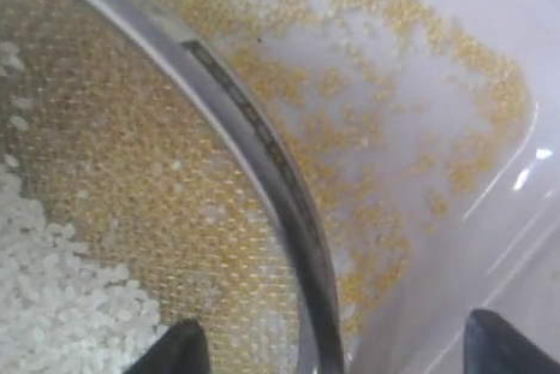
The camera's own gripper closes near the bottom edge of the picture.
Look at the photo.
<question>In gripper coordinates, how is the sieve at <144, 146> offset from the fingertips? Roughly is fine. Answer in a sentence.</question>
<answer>Travel 2 inches to the left, 1 inch up and 2 inches forward.</answer>
